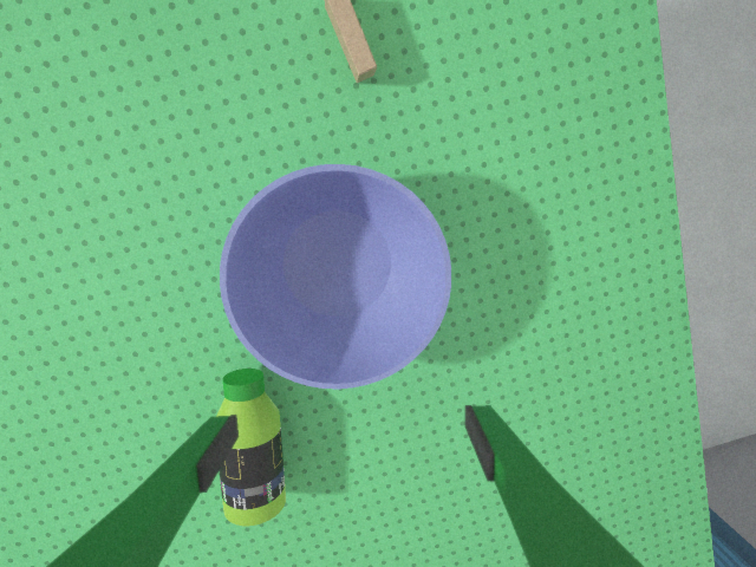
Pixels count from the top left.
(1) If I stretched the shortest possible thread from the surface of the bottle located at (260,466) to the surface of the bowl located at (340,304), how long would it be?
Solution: 0.032 meters
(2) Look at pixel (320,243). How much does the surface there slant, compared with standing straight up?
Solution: 90°
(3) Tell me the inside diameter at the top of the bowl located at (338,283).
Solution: 0.141 meters
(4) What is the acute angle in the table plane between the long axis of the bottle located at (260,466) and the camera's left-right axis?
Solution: 89°
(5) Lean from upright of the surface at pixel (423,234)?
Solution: 19°
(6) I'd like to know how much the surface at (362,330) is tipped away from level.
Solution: 49°
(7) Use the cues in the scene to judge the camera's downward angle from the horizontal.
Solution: 75°
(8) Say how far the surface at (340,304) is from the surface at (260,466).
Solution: 0.135 meters
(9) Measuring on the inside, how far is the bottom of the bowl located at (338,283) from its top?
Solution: 0.059 meters
